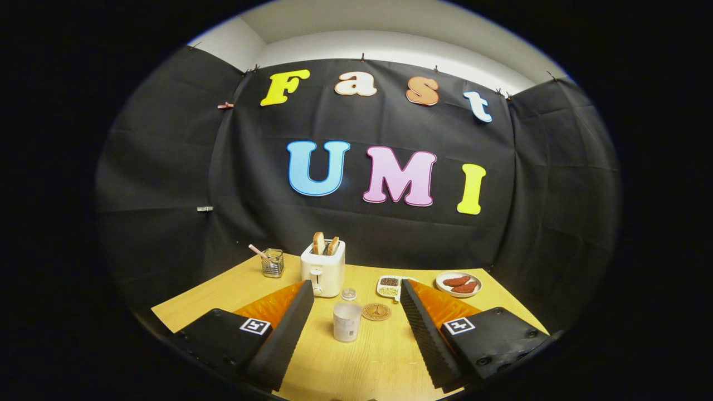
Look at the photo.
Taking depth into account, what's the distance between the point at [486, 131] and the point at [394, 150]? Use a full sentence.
The point at [486, 131] and the point at [394, 150] sit about 63.6 cm from each other.
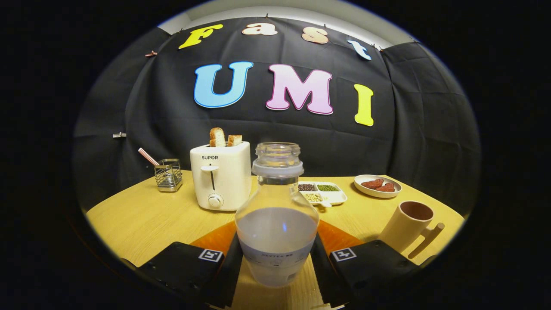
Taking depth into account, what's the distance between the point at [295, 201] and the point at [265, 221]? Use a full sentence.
The point at [295, 201] and the point at [265, 221] sit about 2.6 cm from each other.
